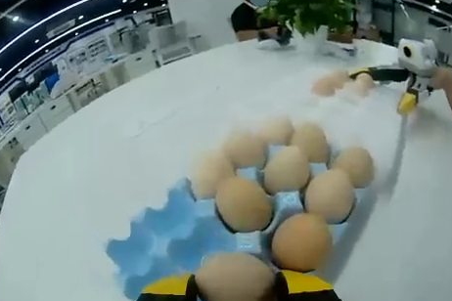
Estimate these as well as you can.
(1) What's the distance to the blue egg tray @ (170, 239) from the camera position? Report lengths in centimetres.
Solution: 15
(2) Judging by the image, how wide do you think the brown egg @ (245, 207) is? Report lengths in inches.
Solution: 2
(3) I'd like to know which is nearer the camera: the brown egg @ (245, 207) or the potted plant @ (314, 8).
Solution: brown egg
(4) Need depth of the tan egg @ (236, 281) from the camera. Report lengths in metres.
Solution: 0.10
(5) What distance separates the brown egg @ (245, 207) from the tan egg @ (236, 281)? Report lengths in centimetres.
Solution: 6
